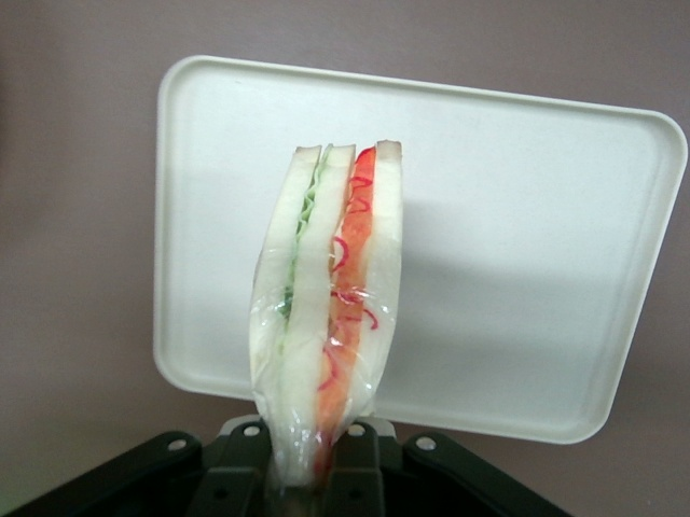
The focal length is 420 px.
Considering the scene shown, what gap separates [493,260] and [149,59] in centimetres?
30.1

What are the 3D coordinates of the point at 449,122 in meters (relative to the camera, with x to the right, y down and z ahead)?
(0.074, -0.104, 0.305)

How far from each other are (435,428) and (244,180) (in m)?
0.262

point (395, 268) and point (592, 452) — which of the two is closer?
point (395, 268)

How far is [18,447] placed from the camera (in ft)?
1.295

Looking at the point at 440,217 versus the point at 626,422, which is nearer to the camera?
the point at 440,217

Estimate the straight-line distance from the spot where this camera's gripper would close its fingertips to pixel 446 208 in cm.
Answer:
20.2

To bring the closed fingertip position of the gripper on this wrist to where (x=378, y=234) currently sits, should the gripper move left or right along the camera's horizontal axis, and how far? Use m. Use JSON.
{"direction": "right", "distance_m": 0.024}

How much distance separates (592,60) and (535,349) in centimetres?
21.9

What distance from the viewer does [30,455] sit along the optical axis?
0.396 m

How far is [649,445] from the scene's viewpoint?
1.164 ft

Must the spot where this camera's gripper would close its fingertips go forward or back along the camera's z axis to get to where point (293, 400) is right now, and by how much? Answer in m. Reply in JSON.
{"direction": "back", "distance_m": 0.045}

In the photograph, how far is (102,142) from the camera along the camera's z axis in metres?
0.325

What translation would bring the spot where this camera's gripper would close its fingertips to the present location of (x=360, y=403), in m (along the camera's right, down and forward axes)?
(0.016, -0.011, -0.040)

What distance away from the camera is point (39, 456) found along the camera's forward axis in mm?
396

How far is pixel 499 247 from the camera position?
0.323 meters

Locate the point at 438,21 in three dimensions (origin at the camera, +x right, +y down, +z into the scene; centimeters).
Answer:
(6.3, -17.1, 29.1)

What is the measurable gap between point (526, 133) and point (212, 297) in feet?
0.903

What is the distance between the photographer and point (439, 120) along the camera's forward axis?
1.000 ft

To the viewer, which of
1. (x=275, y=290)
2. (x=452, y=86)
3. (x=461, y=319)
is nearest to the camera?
(x=275, y=290)

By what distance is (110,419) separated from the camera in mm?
382

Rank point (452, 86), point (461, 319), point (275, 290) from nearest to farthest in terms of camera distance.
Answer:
point (275, 290) < point (452, 86) < point (461, 319)

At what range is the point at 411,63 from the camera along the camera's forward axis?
0.298m

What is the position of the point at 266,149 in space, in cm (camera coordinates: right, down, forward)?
(-6.2, -8.7, 31.7)

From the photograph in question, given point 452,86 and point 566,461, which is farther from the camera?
point 566,461

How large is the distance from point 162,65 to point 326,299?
27.0 cm

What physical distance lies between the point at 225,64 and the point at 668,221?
0.349 metres
